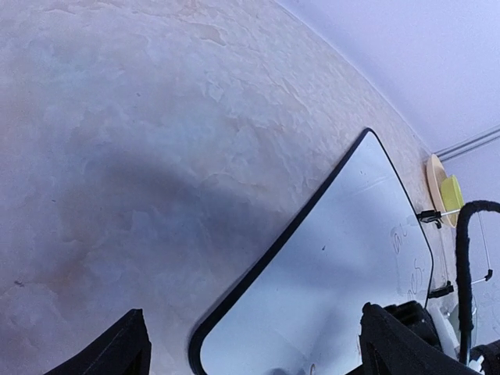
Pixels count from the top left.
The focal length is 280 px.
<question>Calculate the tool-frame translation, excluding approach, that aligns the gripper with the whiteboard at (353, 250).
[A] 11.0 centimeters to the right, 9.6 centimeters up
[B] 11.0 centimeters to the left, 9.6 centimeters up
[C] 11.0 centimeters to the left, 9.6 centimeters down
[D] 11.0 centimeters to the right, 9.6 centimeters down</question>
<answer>[D]</answer>
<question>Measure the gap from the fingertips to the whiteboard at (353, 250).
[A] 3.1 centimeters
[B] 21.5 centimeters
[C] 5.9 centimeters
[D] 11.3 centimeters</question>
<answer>[B]</answer>
